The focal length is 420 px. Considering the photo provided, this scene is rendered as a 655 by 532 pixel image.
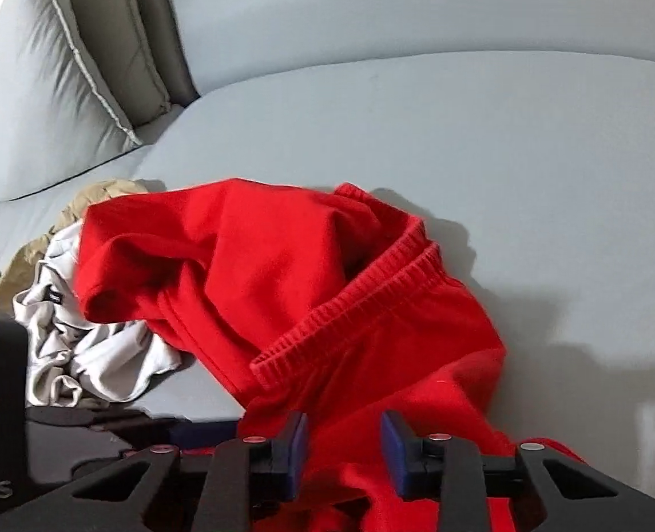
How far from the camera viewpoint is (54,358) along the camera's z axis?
0.34 m

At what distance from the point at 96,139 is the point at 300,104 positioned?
0.40 m

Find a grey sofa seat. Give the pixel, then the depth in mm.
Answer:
[568,176], 317 mm

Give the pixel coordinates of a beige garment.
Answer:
(104, 194)

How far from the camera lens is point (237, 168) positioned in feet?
1.66

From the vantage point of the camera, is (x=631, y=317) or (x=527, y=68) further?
(x=527, y=68)

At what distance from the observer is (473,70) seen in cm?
43.9

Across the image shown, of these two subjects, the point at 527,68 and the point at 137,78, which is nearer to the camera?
the point at 527,68

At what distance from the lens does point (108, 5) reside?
0.59m

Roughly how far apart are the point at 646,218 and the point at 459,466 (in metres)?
0.30

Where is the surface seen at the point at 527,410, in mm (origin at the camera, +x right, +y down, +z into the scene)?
(120, 85, 229)

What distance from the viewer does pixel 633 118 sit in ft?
1.05

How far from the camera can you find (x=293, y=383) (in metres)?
0.23

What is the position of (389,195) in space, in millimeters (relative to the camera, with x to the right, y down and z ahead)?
(54, -63, 377)

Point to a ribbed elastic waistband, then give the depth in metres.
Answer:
(349, 305), 0.232 metres

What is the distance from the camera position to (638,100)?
0.33 m

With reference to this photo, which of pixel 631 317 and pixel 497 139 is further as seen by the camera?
pixel 497 139

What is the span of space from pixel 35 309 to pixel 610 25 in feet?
2.30

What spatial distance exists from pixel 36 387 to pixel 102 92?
534mm

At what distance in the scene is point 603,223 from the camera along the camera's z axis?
0.920 ft
